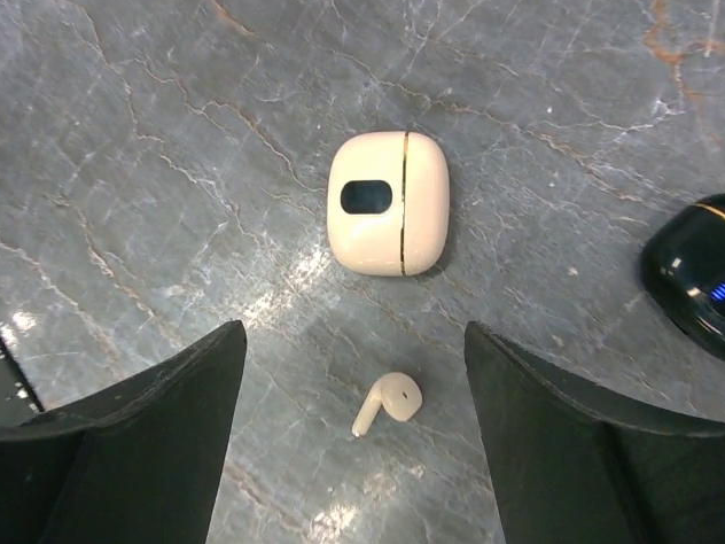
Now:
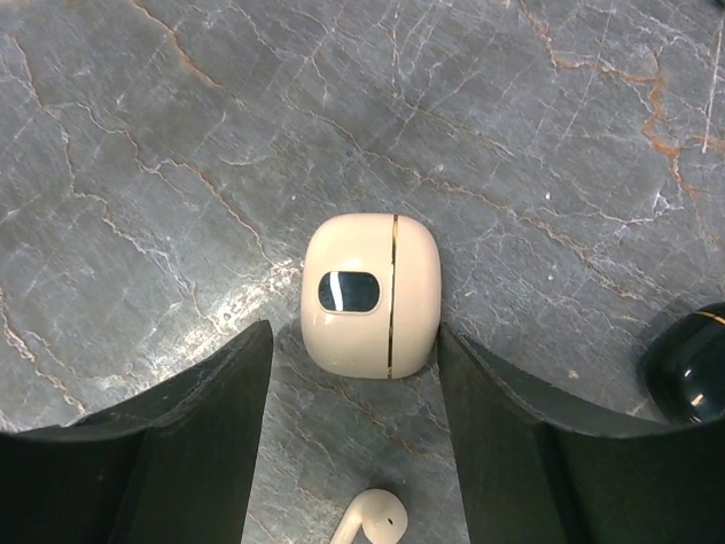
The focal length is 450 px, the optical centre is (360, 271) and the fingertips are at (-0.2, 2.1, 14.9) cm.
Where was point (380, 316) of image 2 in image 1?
[393, 217]
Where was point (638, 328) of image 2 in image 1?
[636, 227]
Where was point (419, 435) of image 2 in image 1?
[432, 328]
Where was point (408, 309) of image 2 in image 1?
[419, 212]
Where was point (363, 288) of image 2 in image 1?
[378, 194]
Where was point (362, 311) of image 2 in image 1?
[377, 213]
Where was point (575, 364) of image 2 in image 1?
[575, 262]
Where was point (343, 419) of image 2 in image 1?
[366, 316]
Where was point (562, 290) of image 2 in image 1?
[563, 196]
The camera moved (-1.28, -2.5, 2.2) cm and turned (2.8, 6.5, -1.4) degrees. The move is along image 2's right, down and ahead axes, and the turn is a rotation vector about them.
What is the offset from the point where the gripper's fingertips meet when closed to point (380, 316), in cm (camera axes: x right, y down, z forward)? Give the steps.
In image 1: (393, 217)
Lens distortion: small
Corrected for the turn = (393, 217) rotated by (-2.8, -6.5, 1.4) degrees = (343, 239)
Parallax in y = 239 − 316 = -77 px
Pixels from centre = 239 − 271 = -32 px
Depth = (focal length × move down − pixels from centre × move ahead) / parallax = (450 × (-2.5) − (-32) × 2.2) / (-77) = (-1125 − (-70.4)) / (-77) = -1054.6 / (-77) = 13.7 cm
Right of the camera = (x − centre x) × depth / focal length = (380 − 360) × 13.7 / 450 = 0.6 cm
Down from the camera = (y − centre y) × depth / focal length = (316 − 271) × 13.7 / 450 = 1.4 cm
From the fingertips = (right, down, depth) − fingertips = (0.6, 1.4, 13.7) − (-0.2, 2.1, 14.9) = (0.8, -0.7, -1.2) cm
If I closed now, would that point be between the fingertips? maybe
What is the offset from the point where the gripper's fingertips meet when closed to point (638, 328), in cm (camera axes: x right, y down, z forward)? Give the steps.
In image 1: (636, 227)
Lens distortion: small
Corrected for the turn = (636, 227) rotated by (-2.8, -6.5, 1.4) degrees = (570, 257)
Parallax in y = 257 − 328 = -71 px
Pixels from centre = 257 − 271 = -14 px
Depth = (focal length × move down − pixels from centre × move ahead) / parallax = (450 × (-2.5) − (-14) × 2.2) / (-71) = (-1125 − (-30.8)) / (-71) = -1094.2 / (-71) = 15.4 cm
Right of the camera = (x − centre x) × depth / focal length = (638 − 360) × 15.4 / 450 = 9.5 cm
Down from the camera = (y − centre y) × depth / focal length = (328 − 271) × 15.4 / 450 = 2.0 cm
From the fingertips = (right, down, depth) − fingertips = (9.5, 2.0, 15.4) − (-0.2, 2.1, 14.9) = (9.7, -0.1, 0.5) cm
If I closed now, would that point be between the fingertips? no
